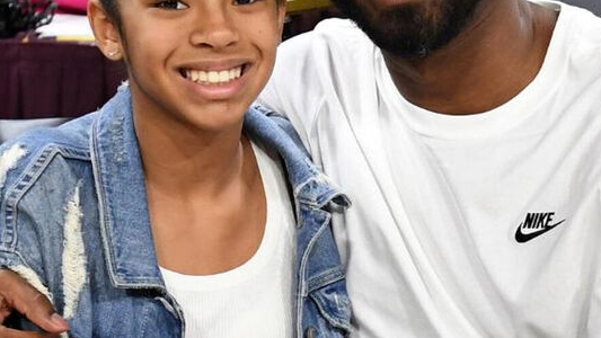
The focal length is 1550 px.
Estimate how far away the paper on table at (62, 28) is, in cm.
477.0
